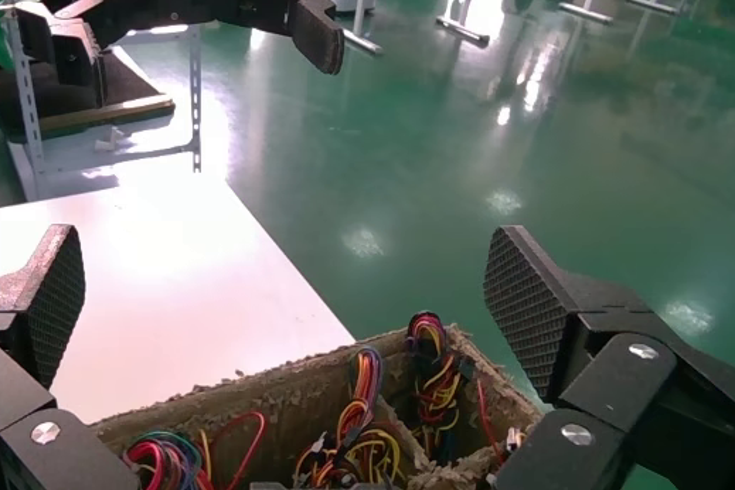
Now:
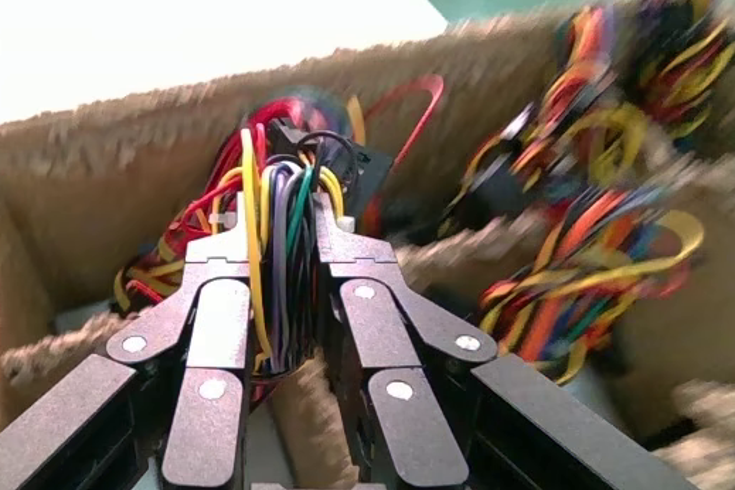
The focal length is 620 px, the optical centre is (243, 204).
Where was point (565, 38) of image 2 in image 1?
[354, 370]
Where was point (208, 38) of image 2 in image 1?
[112, 308]
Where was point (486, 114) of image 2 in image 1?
[309, 421]
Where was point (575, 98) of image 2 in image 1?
[355, 424]
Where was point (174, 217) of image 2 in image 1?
out of view
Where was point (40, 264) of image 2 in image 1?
out of view
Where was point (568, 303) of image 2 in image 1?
out of view
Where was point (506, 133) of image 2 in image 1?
[313, 450]
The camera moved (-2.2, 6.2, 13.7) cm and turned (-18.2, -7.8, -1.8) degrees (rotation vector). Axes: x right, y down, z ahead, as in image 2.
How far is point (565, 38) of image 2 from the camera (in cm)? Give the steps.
Match in image 1: (354, 370)
Lens distortion: small
Corrected for the turn = (354, 370) rotated by (18.2, 7.8, 1.8) degrees = (437, 176)
Shift in y = 176 - 38 = 138 px
Pixels from centre = 176 - 204 = -28 px
Depth = (focal length · move down - pixels from centre · move ahead) / shift = (620 · 6.2 - (-28) · 13.7) / 138 = (3844 - (-383.6)) / 138 = 4227.6 / 138 = 30.6 cm
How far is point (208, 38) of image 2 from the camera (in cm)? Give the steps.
Match in image 1: (112, 308)
Lens distortion: small
Corrected for the turn = (112, 308) rotated by (18.2, 7.8, 1.8) degrees = (199, 106)
Shift in y = 106 - 38 = 68 px
Pixels from centre = 106 - 204 = -98 px
Depth = (focal length · move down - pixels from centre · move ahead) / shift = (620 · 6.2 - (-98) · 13.7) / 68 = (3844 - (-1342.6)) / 68 = 5186.6 / 68 = 76.3 cm
